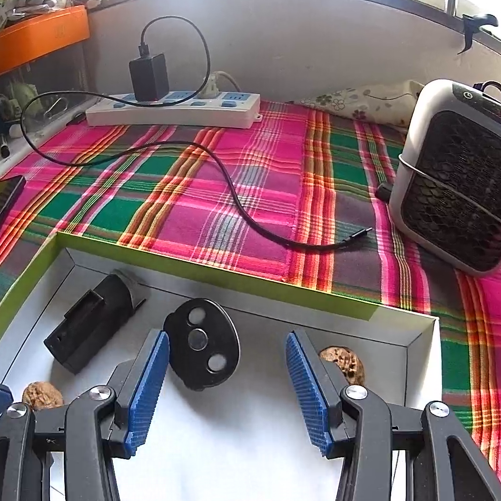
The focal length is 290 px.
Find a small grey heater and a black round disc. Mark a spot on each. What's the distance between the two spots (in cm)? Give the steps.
Small grey heater: at (445, 187), depth ~ 15.5 cm
Black round disc: at (204, 346), depth ~ 13.7 cm
Gap across the image ~ 18.6 cm
Depth gap = 15.5 - 13.7 = 1.8 cm
Distance = sqrt(gap across the image**2 + depth gap**2) = sqrt(18.6**2 + 1.8**2) = 18.7 cm
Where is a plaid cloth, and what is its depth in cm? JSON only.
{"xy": [307, 171], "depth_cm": 27.0}
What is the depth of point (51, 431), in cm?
6.1
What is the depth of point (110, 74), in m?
0.48
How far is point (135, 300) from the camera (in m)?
0.17
